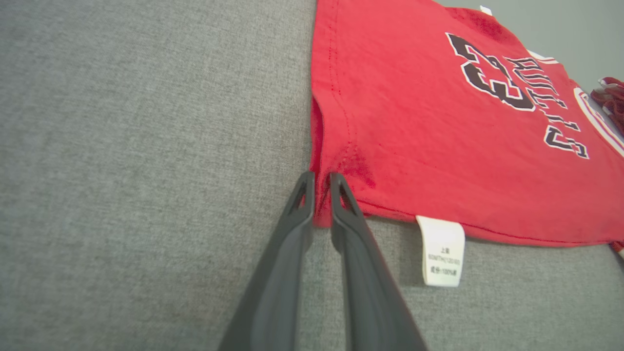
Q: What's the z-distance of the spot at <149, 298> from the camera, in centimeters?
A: 7.9
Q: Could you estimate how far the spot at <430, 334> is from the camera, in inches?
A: 4.2
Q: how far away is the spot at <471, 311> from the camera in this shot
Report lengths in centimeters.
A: 11.8
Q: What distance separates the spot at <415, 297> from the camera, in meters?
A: 0.111
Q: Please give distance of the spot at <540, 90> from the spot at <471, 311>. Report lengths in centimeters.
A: 26.7
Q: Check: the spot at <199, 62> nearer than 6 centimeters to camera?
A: nope
